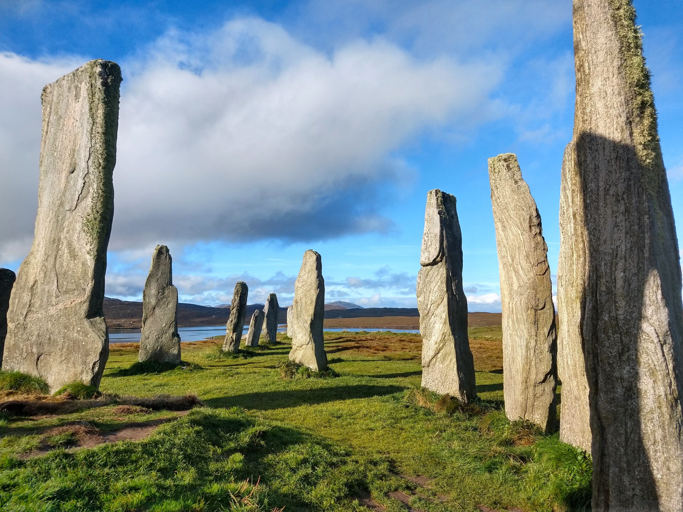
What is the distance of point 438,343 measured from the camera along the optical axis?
33.2ft

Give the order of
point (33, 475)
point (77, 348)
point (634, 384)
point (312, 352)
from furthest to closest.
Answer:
point (312, 352)
point (77, 348)
point (33, 475)
point (634, 384)

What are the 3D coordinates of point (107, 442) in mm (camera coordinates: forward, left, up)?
(5156, 2639, -2104)

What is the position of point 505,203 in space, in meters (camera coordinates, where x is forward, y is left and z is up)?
(8.18, -2.93, 0.94)

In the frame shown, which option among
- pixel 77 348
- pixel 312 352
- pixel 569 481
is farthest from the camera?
pixel 312 352

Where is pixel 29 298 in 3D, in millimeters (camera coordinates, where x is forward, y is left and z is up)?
(8703, 5935, -814)

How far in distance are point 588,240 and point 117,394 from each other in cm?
847

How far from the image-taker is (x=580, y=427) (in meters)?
5.64

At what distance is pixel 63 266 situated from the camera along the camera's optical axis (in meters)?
8.71

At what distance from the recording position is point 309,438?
6859mm

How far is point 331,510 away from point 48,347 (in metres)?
6.40

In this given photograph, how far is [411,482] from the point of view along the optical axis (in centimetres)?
583

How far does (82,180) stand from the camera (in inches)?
353

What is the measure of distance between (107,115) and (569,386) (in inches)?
370

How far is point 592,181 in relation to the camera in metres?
3.72

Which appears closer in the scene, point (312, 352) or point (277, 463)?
point (277, 463)

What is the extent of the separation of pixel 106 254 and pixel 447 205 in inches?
299

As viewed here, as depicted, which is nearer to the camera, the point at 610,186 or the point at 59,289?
the point at 610,186

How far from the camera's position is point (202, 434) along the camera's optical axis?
19.5 ft

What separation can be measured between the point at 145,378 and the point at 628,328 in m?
14.1

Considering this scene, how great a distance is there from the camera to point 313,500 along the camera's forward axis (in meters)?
4.92

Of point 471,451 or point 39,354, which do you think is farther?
point 39,354

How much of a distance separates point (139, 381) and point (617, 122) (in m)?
13.8
